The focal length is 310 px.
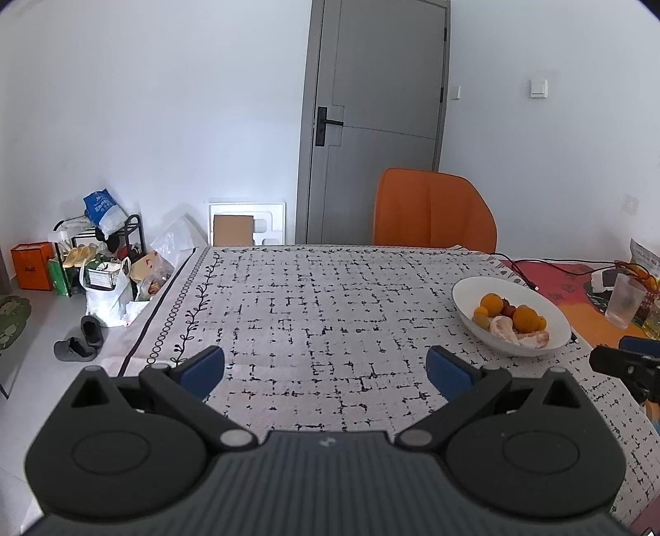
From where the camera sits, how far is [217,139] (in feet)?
4.89

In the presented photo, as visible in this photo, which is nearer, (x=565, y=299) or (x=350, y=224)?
(x=565, y=299)

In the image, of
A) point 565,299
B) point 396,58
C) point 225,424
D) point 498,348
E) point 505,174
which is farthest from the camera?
point 396,58

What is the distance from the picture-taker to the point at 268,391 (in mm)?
276

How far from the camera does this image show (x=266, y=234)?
5.677 feet

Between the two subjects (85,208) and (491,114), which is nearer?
(491,114)

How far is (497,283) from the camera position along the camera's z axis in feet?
1.51

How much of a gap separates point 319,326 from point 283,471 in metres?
0.32

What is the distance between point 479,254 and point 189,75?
5.484ft

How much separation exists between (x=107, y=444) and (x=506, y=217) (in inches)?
56.36

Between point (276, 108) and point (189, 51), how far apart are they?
0.64 m

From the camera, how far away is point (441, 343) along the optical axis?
36.0 centimetres

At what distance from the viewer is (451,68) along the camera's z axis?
138.5 centimetres

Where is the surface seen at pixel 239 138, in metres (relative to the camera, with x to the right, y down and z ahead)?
(-0.485, -0.755, 1.510)

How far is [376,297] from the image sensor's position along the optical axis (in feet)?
1.46

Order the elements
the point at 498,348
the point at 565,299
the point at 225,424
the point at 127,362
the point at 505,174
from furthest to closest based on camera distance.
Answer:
the point at 505,174
the point at 565,299
the point at 498,348
the point at 127,362
the point at 225,424

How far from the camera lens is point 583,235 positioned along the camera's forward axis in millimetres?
763

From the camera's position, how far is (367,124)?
156.0 centimetres

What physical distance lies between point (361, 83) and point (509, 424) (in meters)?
1.78

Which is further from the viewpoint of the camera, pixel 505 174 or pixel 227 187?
pixel 227 187

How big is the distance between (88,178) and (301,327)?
1927mm

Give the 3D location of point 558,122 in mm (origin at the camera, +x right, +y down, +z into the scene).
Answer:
(839, -565, 780)

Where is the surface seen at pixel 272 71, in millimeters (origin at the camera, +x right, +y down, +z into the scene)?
(-304, -1105, 1374)
